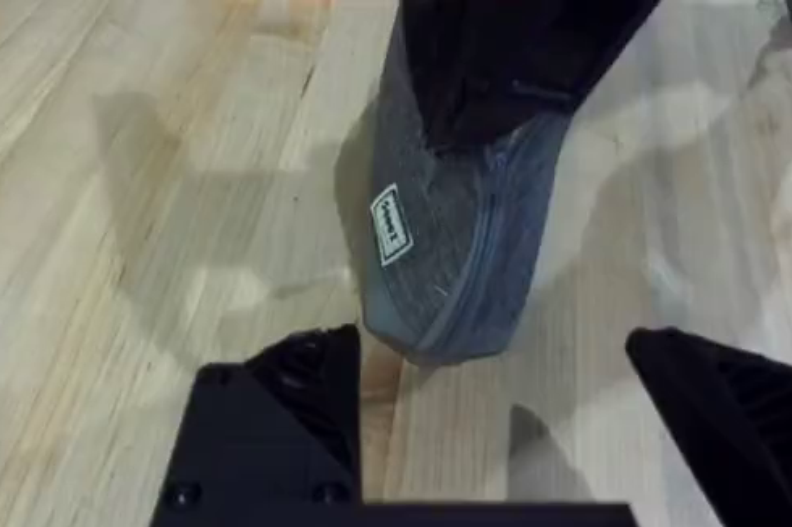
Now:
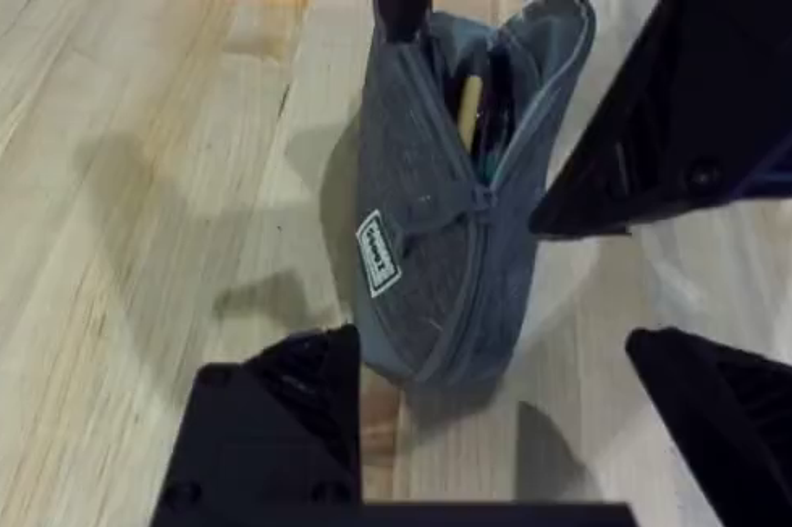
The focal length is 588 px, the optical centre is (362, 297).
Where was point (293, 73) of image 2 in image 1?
[318, 56]
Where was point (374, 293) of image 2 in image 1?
[384, 262]
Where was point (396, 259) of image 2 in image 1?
[409, 230]
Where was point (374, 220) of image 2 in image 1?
[390, 193]
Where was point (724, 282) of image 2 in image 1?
[723, 281]
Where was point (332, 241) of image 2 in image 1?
[345, 215]
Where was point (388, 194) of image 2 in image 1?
[405, 169]
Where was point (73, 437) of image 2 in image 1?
[88, 378]
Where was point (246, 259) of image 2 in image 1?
[262, 226]
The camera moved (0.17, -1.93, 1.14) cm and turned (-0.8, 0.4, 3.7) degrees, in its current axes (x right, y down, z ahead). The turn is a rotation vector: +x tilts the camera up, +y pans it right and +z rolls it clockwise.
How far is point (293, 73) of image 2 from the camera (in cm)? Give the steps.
In image 1: (318, 56)
Lens distortion: small
With the camera's turn undone = (318, 56) rotated by (0.8, -0.4, -3.7) degrees = (298, 50)
Shift in y = 50 - 73 = -23 px
Pixels from centre = 50 - 297 = -247 px
Depth = (focal length × move down - pixels from centre × move ahead) / shift = (588 × (-1.93) - (-247) × 1.14) / (-23) = (-1134.84 - (-281.58)) / (-23) = -853.26 / (-23) = 37.1 cm
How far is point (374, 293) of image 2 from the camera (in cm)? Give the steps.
In image 1: (384, 262)
Lens distortion: small
With the camera's turn undone = (384, 262) rotated by (0.8, -0.4, -3.7) degrees = (377, 253)
Shift in y = 253 - 293 = -40 px
Pixels from centre = 253 - 297 = -44 px
Depth = (focal length × move down - pixels from centre × move ahead) / shift = (588 × (-1.93) - (-44) × 1.14) / (-40) = (-1134.84 - (-50.16)) / (-40) = -1084.68 / (-40) = 27.1 cm
